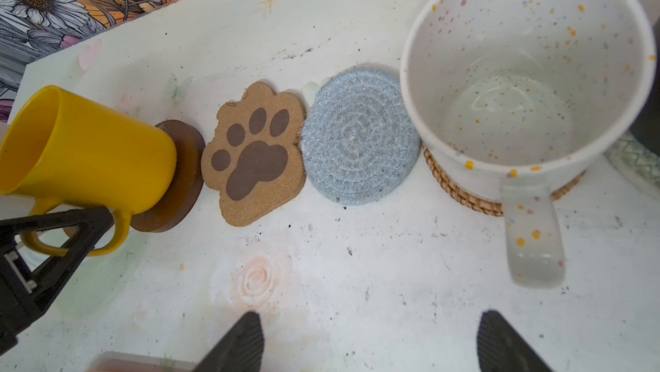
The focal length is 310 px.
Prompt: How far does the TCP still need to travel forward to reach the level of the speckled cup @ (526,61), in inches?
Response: 5.1 inches

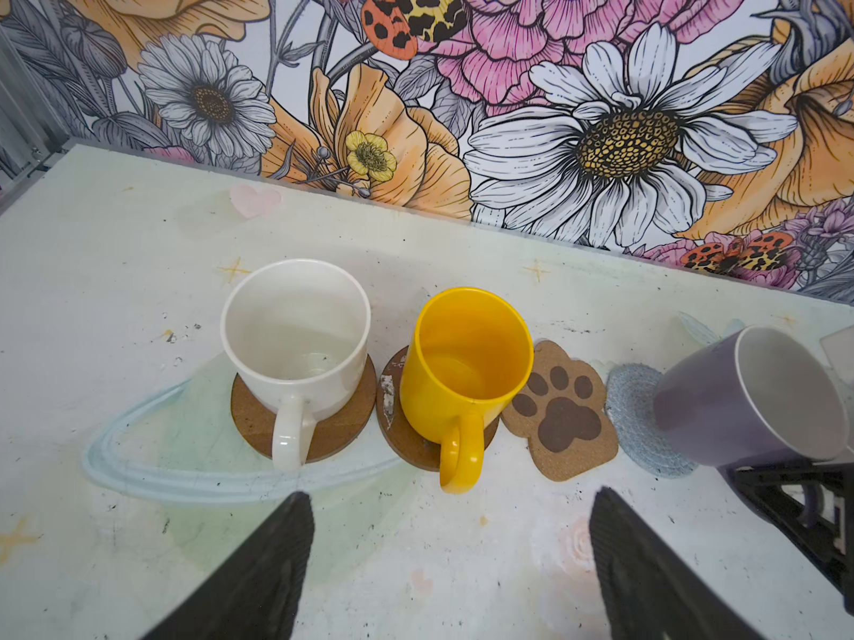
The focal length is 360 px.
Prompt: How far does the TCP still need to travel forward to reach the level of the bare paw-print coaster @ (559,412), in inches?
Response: 7.9 inches

